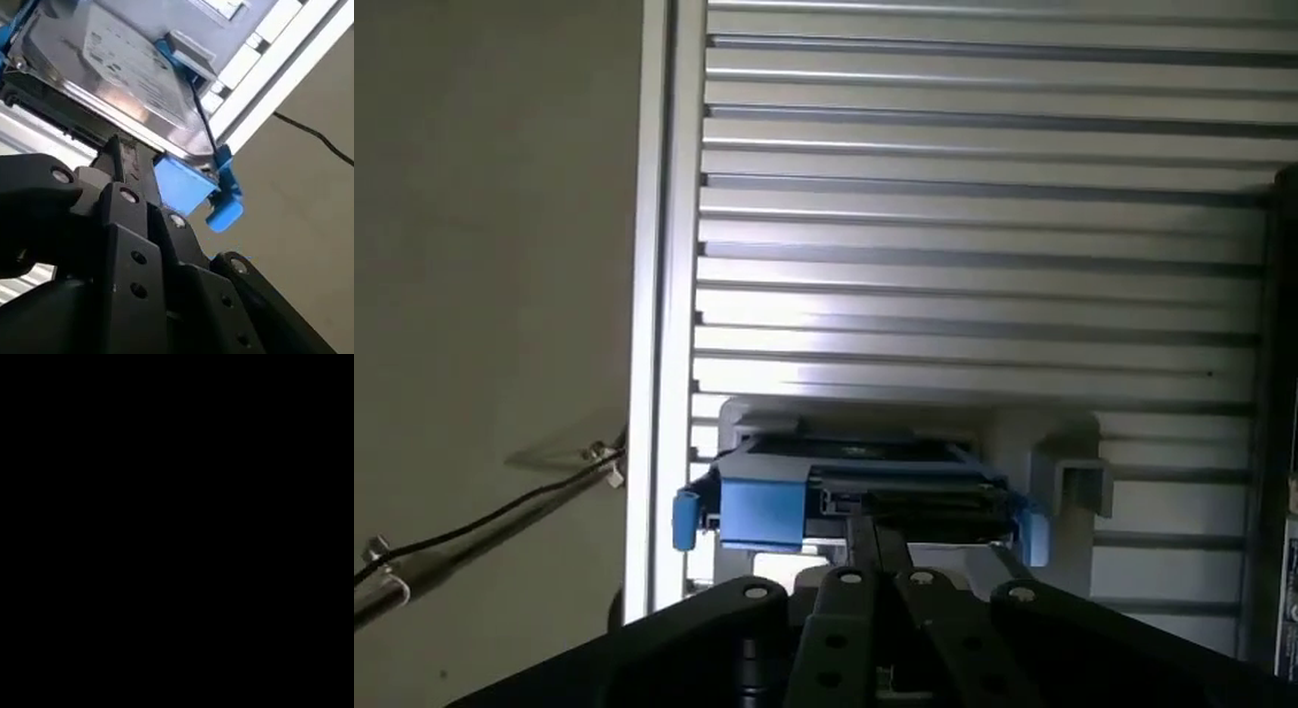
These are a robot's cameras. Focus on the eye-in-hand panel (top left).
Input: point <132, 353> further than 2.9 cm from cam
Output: yes
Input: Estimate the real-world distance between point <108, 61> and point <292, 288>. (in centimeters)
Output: 161.8
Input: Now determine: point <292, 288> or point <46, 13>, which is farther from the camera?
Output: point <292, 288>
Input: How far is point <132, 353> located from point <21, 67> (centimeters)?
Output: 11.8
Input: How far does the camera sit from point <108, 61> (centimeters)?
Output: 20.7
